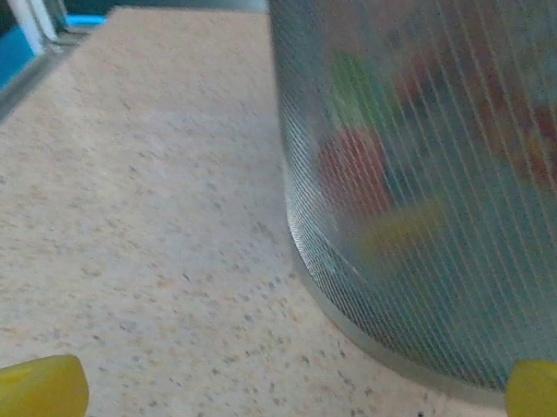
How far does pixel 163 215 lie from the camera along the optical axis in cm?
25.4

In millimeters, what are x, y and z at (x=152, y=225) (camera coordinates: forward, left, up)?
(249, 73, -10)

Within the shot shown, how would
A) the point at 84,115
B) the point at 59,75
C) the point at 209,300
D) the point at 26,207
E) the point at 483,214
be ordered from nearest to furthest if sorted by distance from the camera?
1. the point at 483,214
2. the point at 209,300
3. the point at 26,207
4. the point at 84,115
5. the point at 59,75

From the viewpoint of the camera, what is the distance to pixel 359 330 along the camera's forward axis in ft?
0.588

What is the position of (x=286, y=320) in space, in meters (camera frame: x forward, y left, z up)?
(0.202, -0.004, -0.054)

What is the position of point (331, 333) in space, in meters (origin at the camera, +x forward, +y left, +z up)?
(0.196, -0.025, -0.059)

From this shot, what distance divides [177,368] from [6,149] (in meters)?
0.225

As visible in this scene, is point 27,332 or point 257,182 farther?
point 257,182

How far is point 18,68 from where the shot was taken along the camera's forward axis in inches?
18.39

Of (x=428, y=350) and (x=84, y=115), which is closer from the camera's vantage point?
(x=428, y=350)

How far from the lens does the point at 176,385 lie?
0.592 feet

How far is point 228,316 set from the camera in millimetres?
204

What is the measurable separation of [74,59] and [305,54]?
0.353 m

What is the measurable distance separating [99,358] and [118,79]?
0.869 feet

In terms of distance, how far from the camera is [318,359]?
0.614 feet

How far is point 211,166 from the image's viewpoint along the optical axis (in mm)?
286

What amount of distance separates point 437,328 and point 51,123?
12.28 inches

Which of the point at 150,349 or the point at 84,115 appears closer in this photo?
the point at 150,349

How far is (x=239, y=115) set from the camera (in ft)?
1.084

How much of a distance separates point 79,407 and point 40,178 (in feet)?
0.758

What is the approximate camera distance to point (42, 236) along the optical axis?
246mm

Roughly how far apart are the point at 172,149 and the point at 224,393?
18.0 centimetres

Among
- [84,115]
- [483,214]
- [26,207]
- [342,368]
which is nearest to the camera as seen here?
[483,214]
